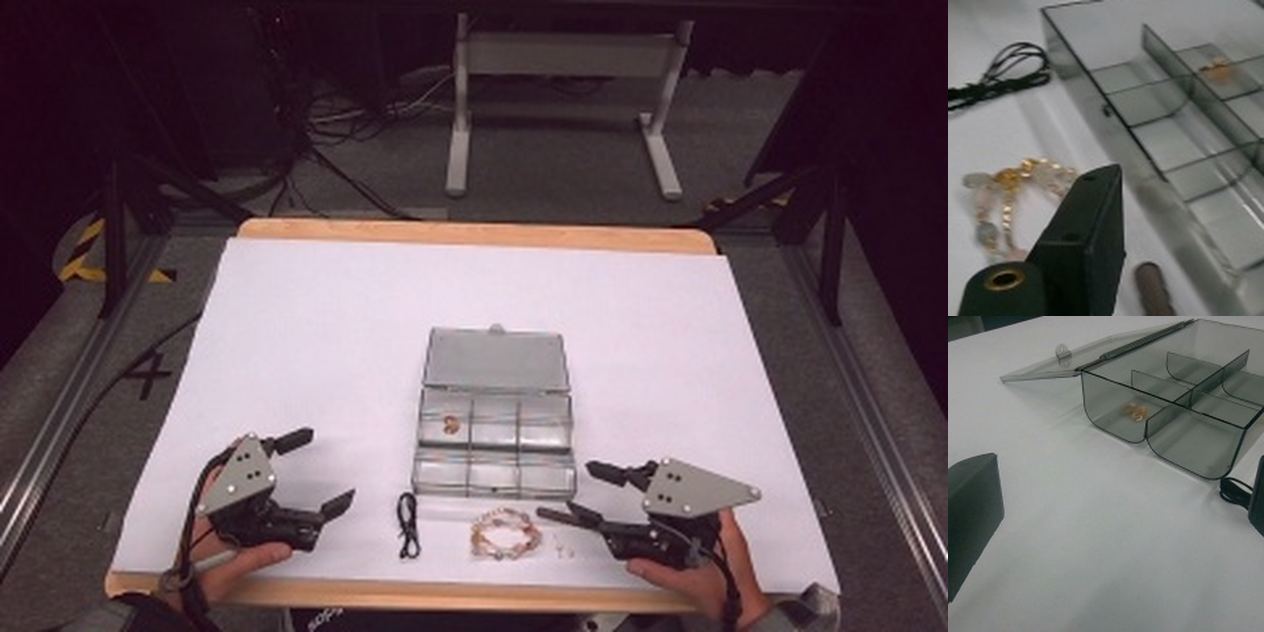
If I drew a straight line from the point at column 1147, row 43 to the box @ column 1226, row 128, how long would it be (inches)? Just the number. 3.4
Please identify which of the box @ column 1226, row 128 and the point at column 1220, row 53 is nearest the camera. box @ column 1226, row 128
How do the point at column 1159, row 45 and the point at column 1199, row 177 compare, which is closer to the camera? point at column 1199, row 177
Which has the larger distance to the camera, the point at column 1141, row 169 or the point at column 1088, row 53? point at column 1088, row 53
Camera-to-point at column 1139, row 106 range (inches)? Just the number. 9.1
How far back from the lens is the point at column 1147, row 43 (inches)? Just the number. 10.7
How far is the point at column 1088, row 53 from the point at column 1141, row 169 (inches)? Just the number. 4.8
